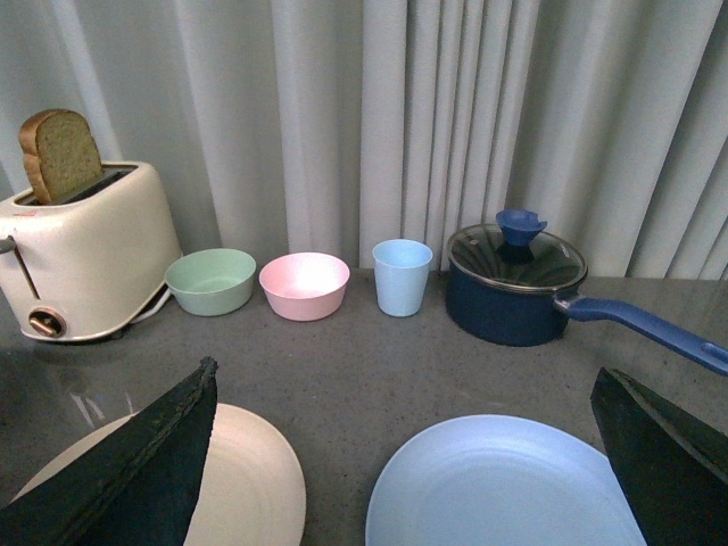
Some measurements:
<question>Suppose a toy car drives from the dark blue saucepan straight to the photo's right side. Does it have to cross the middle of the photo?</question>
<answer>no</answer>
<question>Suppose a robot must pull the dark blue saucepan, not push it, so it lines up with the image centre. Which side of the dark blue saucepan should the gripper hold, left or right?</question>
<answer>left</answer>
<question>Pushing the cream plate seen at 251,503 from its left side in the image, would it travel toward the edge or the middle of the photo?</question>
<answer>the middle</answer>
